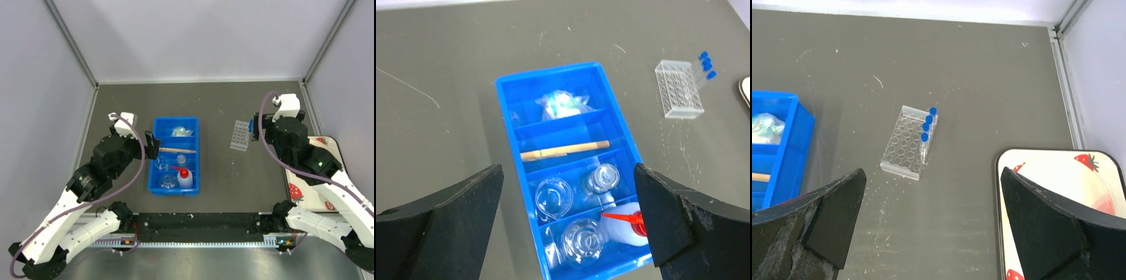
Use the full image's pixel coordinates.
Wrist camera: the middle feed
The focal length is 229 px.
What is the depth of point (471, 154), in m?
0.421
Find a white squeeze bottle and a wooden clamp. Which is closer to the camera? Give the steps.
White squeeze bottle: pixel (631, 228), depth ≈ 29.7 cm
Wooden clamp: pixel (563, 150), depth ≈ 42.9 cm
Comparison: 29.7 < 42.9
Answer: white squeeze bottle
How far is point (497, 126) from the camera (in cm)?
45.0
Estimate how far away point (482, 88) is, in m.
0.476
